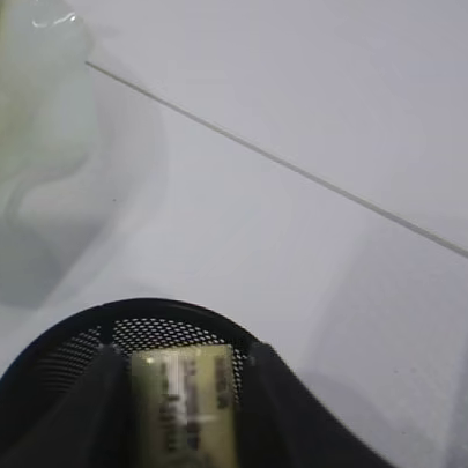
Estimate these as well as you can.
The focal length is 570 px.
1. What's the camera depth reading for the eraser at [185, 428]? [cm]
around 10.8cm
